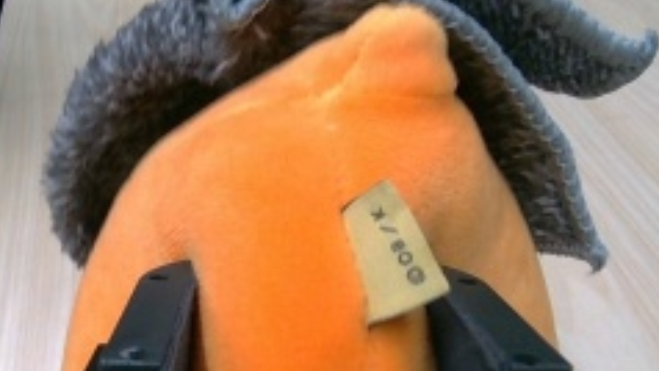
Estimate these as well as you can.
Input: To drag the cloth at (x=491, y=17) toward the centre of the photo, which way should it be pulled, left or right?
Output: Left
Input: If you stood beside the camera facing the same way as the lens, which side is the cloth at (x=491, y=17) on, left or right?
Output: Right
